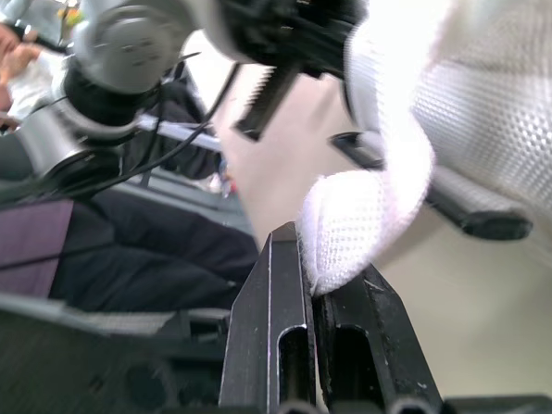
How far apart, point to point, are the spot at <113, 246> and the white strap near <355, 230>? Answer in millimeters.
811
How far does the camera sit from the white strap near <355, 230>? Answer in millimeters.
66
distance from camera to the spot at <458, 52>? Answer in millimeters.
68
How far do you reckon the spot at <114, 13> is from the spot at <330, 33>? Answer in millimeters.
130
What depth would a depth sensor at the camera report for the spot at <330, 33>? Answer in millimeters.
129
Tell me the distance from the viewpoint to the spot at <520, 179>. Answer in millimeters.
65
